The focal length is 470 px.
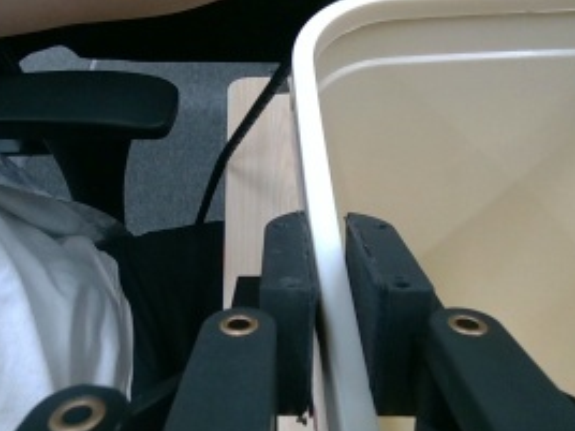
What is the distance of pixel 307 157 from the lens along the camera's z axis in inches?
4.72

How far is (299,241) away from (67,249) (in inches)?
16.25

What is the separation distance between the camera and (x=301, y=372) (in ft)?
0.262

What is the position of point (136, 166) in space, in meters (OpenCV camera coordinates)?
(-0.435, -0.142, 1.338)

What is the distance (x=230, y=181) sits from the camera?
50.1 centimetres

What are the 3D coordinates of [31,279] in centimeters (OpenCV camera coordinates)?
(-19.1, 4.8, 34.4)

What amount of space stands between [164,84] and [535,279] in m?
0.413

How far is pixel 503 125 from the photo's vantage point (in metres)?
0.210

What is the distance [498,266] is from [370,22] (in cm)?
15.5

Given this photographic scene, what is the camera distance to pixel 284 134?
547 mm

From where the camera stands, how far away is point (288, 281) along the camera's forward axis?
0.080m

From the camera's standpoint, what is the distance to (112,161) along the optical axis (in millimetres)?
528

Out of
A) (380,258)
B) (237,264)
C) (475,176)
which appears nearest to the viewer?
(380,258)

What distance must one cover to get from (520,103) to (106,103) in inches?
15.85

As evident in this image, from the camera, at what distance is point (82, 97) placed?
481mm

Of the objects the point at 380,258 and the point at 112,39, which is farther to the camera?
the point at 112,39

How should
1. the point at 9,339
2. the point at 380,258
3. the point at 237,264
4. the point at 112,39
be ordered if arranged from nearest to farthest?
the point at 380,258, the point at 9,339, the point at 237,264, the point at 112,39

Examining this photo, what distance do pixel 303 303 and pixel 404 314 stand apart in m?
0.016

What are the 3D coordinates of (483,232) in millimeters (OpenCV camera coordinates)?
(103, 9, 245)

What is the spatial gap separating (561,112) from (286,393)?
0.193m

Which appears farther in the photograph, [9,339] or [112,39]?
[112,39]

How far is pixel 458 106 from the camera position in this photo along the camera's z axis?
20.3 cm

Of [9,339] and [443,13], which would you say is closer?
[443,13]
